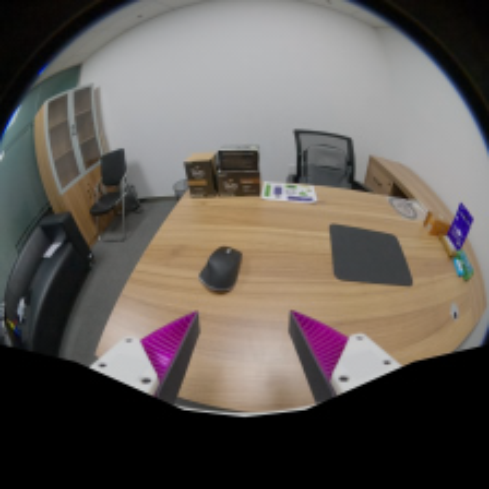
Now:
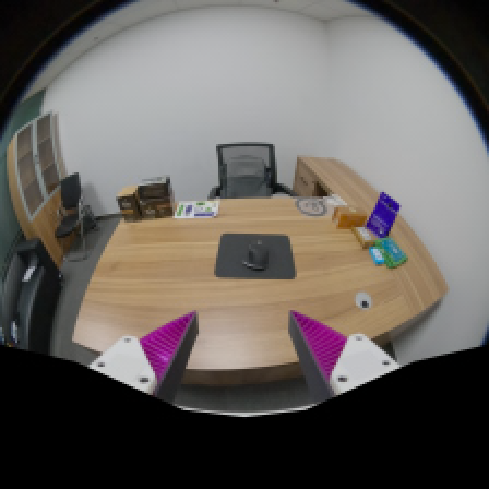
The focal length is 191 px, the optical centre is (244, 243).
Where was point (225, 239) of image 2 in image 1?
[335, 230]
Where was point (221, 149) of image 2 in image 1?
[299, 135]
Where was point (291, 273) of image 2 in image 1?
[408, 279]
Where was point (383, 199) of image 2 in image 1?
[461, 210]
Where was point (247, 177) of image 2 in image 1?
[328, 168]
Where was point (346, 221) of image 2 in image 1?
[436, 228]
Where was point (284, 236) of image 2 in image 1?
[393, 236]
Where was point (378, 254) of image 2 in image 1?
[459, 265]
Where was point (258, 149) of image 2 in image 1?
[337, 141]
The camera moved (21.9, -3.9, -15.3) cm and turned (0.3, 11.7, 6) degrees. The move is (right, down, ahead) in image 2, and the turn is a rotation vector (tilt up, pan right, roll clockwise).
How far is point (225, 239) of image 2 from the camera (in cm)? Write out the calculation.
In image 1: (335, 230)
Lens distortion: too large to triangulate
Estimated depth ≈ 70.2 cm
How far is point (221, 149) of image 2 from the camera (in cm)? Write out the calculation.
In image 1: (299, 135)
Lens distortion: too large to triangulate
Estimated depth ≈ 123.4 cm
